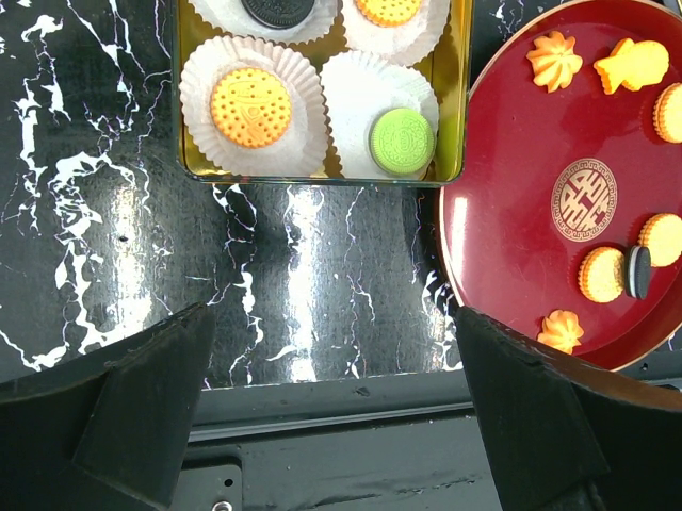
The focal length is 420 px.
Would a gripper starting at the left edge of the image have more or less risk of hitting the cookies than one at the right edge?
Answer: less
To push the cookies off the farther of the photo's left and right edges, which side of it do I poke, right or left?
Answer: right
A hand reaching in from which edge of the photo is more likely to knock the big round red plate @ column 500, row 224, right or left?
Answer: right
